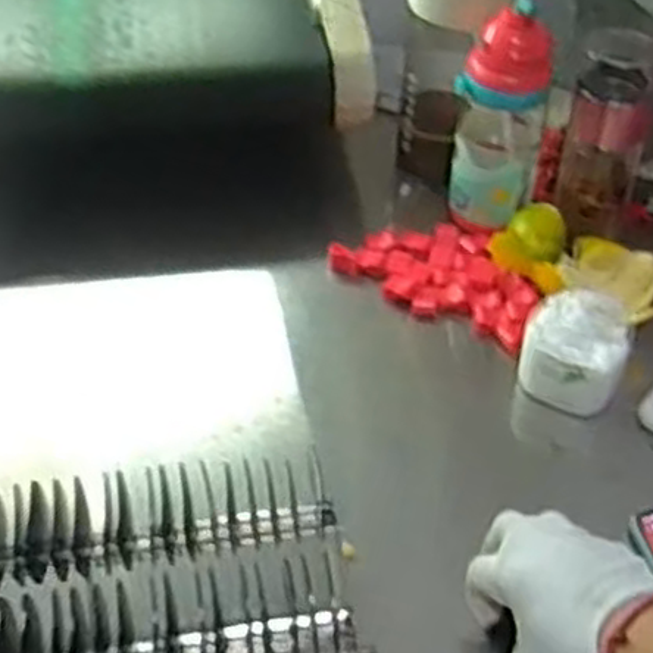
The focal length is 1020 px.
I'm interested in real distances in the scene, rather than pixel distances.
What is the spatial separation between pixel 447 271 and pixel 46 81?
37.6cm

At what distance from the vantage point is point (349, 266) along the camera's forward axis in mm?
881

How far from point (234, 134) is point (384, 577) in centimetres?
76.7

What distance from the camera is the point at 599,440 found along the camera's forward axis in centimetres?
75.3

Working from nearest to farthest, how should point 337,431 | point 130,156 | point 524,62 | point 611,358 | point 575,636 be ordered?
point 575,636, point 611,358, point 524,62, point 130,156, point 337,431

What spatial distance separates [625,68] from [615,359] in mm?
234

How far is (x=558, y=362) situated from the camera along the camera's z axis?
0.741 metres

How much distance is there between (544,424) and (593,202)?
200 millimetres

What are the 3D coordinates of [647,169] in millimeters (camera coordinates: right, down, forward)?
(290, -141, 900)

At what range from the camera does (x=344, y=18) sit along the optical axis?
90.9 cm

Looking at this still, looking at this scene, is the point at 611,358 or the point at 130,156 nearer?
the point at 611,358

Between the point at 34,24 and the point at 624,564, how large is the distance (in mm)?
666

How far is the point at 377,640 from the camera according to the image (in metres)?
1.499

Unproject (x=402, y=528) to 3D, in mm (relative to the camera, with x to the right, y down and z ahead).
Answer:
(113, 299, 1510)

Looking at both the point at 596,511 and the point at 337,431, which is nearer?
the point at 596,511

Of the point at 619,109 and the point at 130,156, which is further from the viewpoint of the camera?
the point at 130,156

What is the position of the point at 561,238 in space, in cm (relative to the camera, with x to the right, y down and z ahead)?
(20.3, -7.6, 86.7)

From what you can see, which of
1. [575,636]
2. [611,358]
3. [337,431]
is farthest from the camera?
[337,431]

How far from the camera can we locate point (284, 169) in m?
1.046

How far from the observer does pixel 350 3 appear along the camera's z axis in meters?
0.924

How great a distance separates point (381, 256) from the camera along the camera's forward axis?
88.0 centimetres

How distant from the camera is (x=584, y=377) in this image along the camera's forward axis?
2.416ft

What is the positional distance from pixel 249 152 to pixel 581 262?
37.5 centimetres
